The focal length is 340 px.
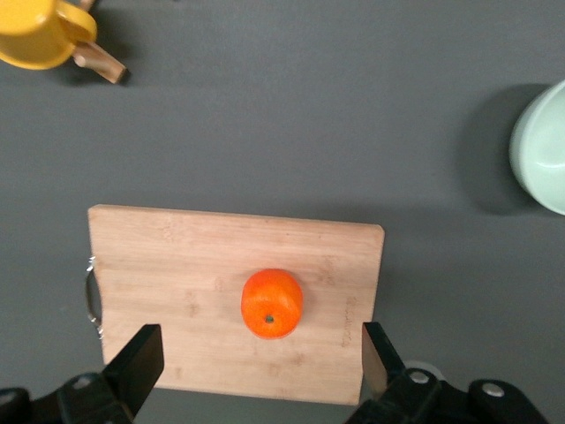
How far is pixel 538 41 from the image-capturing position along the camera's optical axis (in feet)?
1.069

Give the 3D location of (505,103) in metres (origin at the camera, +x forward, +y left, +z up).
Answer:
(0.342, -0.222, 0.113)

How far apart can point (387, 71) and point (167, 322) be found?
38.0 centimetres

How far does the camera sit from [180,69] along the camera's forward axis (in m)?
0.349

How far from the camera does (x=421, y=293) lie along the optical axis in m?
0.401

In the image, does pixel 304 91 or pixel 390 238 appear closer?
pixel 304 91

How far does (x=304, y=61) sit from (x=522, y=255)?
0.321 m

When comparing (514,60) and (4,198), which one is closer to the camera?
(514,60)

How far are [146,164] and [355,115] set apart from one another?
23.2 centimetres

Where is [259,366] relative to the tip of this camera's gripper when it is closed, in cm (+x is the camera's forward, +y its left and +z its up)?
(26.6, 2.1, -12.7)

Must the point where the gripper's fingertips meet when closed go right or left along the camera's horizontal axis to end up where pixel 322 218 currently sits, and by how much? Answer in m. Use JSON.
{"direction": "right", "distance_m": 0.052}

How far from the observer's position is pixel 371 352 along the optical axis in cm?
13.3

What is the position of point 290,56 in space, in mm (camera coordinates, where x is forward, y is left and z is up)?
(341, -5, 159)

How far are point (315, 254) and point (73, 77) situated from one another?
1.047 ft

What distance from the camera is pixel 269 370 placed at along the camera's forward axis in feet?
1.414

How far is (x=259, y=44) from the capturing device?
13.35 inches

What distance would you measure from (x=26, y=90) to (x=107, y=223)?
6.41 inches

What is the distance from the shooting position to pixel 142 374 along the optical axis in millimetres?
129

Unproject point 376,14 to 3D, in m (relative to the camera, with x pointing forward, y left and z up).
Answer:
(0.327, -0.088, 0.194)

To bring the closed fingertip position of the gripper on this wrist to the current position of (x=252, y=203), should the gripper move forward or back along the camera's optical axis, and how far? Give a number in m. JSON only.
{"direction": "forward", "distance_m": 0.219}

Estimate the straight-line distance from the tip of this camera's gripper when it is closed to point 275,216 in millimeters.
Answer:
228

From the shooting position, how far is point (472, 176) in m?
0.362

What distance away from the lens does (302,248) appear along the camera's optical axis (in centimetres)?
38.1

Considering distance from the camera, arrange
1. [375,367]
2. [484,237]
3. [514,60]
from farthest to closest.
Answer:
[484,237]
[514,60]
[375,367]

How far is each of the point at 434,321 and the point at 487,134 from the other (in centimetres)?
22.2

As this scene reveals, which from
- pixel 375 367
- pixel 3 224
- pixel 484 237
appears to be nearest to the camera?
pixel 375 367

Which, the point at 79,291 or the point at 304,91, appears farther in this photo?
the point at 79,291
